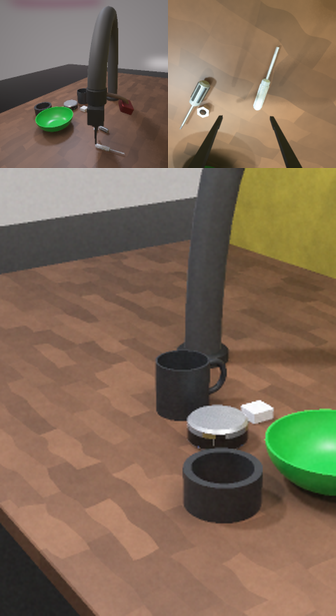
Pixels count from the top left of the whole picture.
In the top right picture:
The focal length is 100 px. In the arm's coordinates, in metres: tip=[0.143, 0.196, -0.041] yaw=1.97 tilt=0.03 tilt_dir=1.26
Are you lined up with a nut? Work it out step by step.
Nut: at (203, 113)
Going straight down, the gripper lands at: (245, 105)
Error right in the image ≈ -0.077 m
Error up in the image ≈ -0.013 m
Image right, in the arm's axes = (cos(yaw), sin(yaw)) = (cos(1.97), sin(1.97)) = (-0.389, 0.921)
Image up, in the arm's axes = (-sin(yaw), cos(yaw)) = (-0.921, -0.389)
Move = error right * image right + error up * image up = -0.077 * (-0.389, 0.921) + (-0.013) * (-0.921, -0.389) = (0.042, -0.066) m
New position = tip + move = (0.143, 0.196) + (0.042, -0.066) = (0.185, 0.130) m
Length of the move = sqrt(0.042^2 + (-0.066)^2) = 0.078 m
Lined up (within 0.02 m)? 0.078 >= 0.02, so no
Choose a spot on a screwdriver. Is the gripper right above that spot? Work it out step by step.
Screwdriver: at (264, 86)
Going straight down, the gripper lands at: (245, 105)
Error right in the image ≈ 0.028 m
Error up in the image ≈ 0.043 m
Image right, in the arm's axes = (cos(yaw), sin(yaw)) = (cos(1.97), sin(1.97)) = (-0.389, 0.921)
Image up, in the arm's axes = (-sin(yaw), cos(yaw)) = (-0.921, -0.389)
Move = error right * image right + error up * image up = 0.028 * (-0.389, 0.921) + 0.043 * (-0.921, -0.389) = (-0.050, 0.009) m
New position = tip + move = (0.143, 0.196) + (-0.050, 0.009) = (0.093, 0.205) m
Length of the move = sqrt((-0.050)^2 + 0.009^2) = 0.051 m
Lined up (within 0.02 m)? 0.051 >= 0.02, so no
